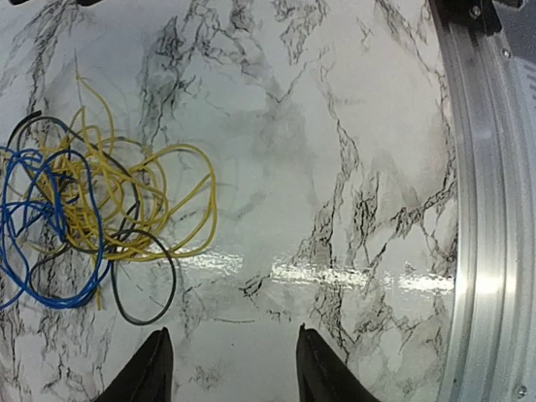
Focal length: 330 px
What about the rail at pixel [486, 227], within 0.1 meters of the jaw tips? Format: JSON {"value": false}
